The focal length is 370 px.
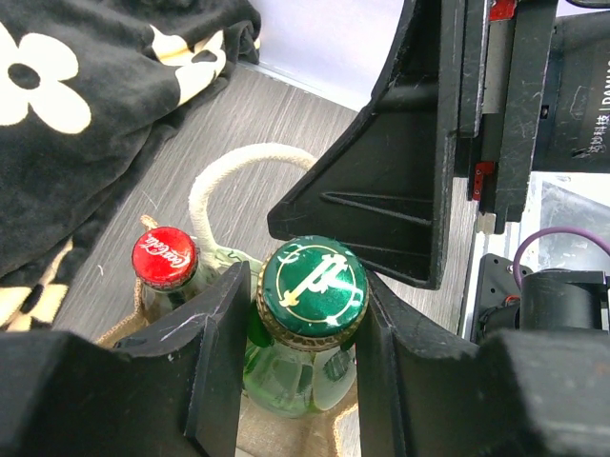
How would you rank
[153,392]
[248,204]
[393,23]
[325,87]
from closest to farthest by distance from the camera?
[153,392] → [248,204] → [393,23] → [325,87]

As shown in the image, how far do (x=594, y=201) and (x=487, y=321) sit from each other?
299 millimetres

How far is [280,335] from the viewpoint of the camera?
9.3 cm

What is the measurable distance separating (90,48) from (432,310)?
1.499 ft

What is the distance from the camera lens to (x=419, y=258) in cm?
13.4

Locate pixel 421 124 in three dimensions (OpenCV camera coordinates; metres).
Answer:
(0.037, -0.033, 0.117)

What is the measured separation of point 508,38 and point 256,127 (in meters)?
0.400

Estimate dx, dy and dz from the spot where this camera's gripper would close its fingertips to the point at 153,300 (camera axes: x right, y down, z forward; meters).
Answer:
(-0.079, 0.021, 0.051)

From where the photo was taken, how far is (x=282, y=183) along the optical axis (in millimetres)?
464

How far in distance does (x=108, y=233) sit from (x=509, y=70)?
40.0 centimetres

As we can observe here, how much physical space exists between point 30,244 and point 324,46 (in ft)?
1.439

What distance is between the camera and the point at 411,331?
3.27 inches

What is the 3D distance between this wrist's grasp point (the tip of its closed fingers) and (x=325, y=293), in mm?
59

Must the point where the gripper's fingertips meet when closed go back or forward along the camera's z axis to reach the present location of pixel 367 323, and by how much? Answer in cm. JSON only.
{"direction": "back", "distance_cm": 4.3}

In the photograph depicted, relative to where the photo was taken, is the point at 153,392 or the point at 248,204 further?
the point at 248,204

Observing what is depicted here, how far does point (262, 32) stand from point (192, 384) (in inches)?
22.36

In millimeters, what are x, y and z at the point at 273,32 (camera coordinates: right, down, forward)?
(-46, -285, 536)

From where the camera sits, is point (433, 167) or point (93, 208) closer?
point (433, 167)

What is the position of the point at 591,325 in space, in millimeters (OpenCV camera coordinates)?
(234, 78, 301)

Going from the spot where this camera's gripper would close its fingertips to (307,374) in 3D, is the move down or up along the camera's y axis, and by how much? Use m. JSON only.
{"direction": "down", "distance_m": 0.029}

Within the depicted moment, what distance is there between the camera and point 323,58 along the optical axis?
55.0 cm

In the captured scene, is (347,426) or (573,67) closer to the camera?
(573,67)

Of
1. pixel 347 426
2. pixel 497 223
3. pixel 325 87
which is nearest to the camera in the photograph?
pixel 497 223

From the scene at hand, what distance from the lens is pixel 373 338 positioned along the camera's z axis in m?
0.099

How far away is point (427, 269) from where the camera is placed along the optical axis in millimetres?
128

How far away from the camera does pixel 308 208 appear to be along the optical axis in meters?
0.154

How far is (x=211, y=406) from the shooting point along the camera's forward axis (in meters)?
0.084
